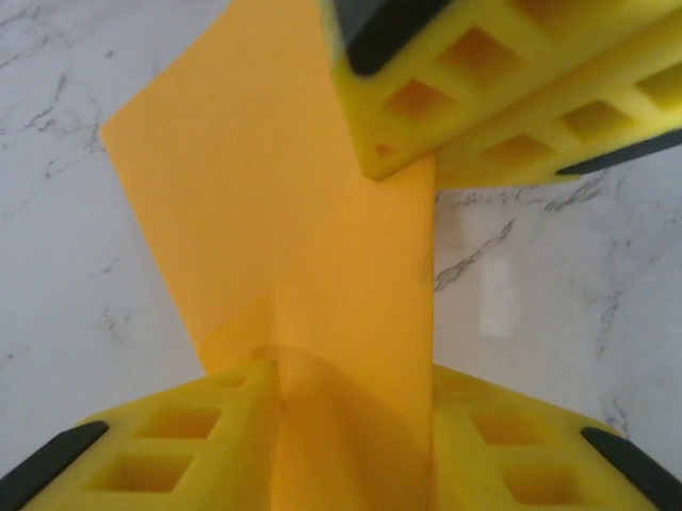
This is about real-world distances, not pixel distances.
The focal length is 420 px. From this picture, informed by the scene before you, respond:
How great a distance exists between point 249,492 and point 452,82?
71 millimetres

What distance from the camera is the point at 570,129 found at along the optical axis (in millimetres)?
62

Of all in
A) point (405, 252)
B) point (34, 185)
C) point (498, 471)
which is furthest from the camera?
point (34, 185)

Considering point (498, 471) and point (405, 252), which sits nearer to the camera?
point (498, 471)

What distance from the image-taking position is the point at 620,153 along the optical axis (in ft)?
0.217

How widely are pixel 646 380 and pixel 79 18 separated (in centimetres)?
24.9

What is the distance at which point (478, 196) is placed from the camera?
123mm

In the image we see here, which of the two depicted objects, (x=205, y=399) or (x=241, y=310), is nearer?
(x=205, y=399)

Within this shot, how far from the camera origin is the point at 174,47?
0.168 metres

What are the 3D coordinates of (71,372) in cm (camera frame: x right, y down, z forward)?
(-7.9, 3.5, 12.2)

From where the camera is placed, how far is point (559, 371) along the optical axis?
0.336 feet

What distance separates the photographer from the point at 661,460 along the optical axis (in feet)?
0.304

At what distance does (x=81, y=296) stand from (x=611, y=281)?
0.155 m

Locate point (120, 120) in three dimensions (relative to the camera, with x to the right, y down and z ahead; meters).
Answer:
(-0.066, -0.040, 0.125)

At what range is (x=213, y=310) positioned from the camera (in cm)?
11.3

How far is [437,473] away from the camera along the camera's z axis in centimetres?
6.9

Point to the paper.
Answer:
[266, 192]

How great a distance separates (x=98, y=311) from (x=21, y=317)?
2.7 cm
